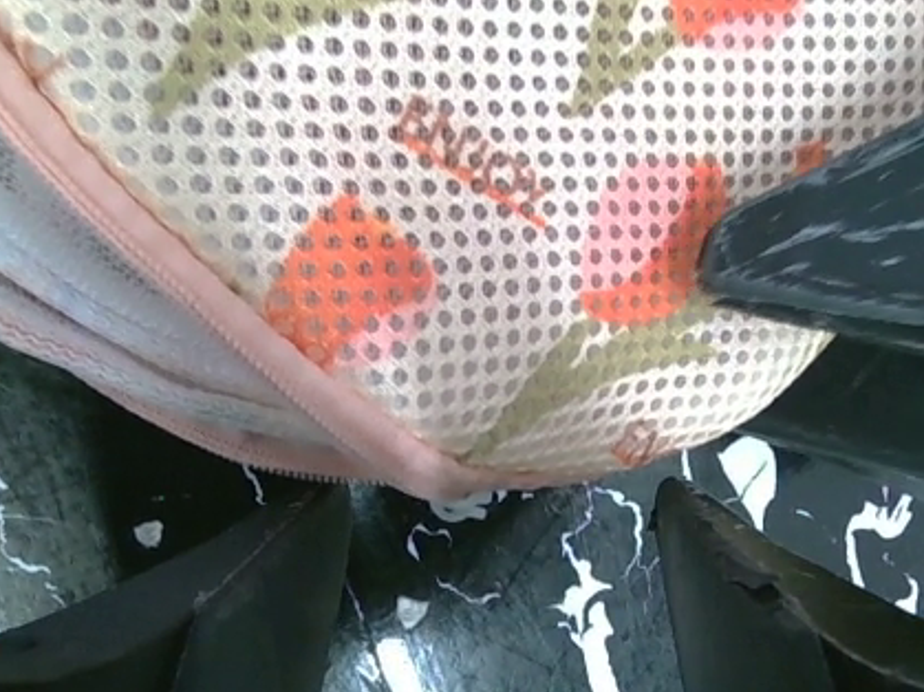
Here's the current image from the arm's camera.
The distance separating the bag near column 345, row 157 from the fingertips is 70 mm.
